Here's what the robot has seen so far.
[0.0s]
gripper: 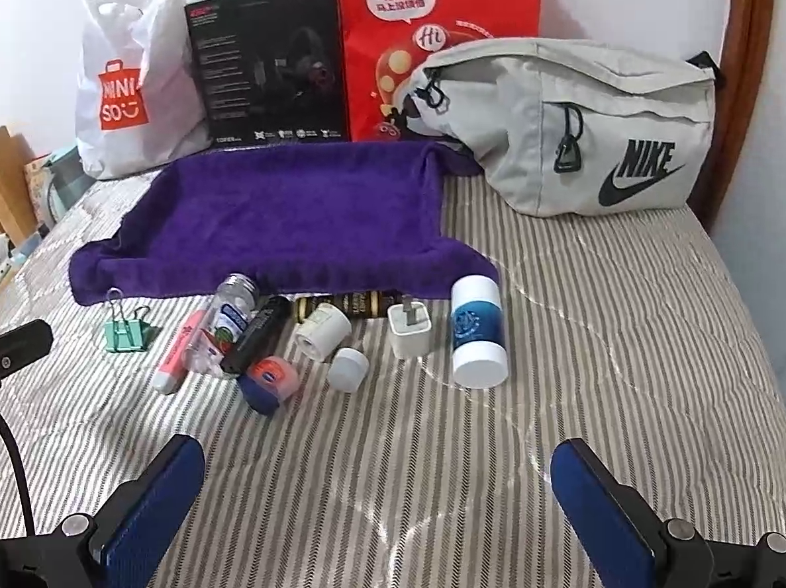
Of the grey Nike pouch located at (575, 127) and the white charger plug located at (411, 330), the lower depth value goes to the white charger plug.
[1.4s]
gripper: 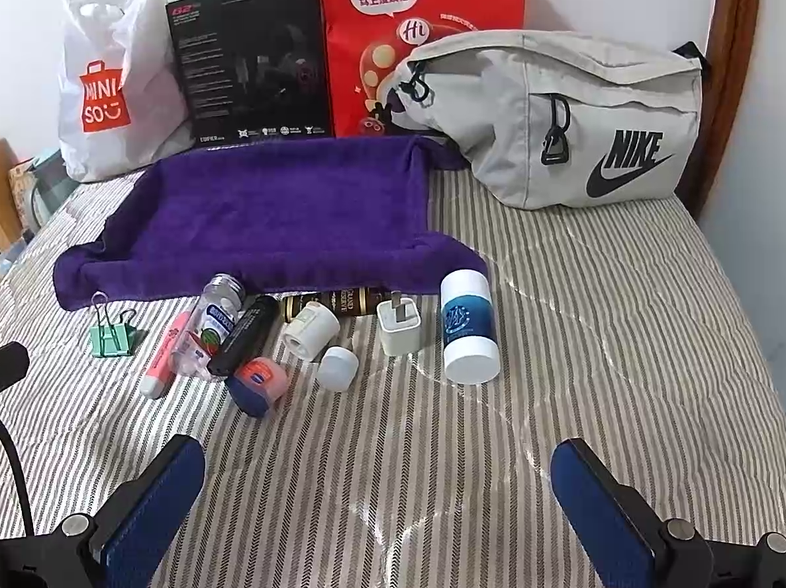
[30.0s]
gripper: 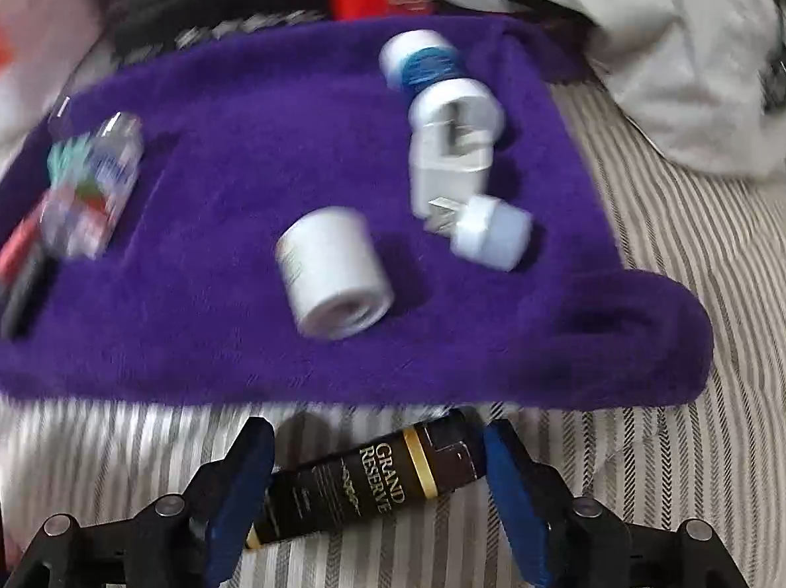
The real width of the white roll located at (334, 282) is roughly 1.2 in.
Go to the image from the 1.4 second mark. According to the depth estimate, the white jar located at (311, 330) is 10.6 in from the camera.
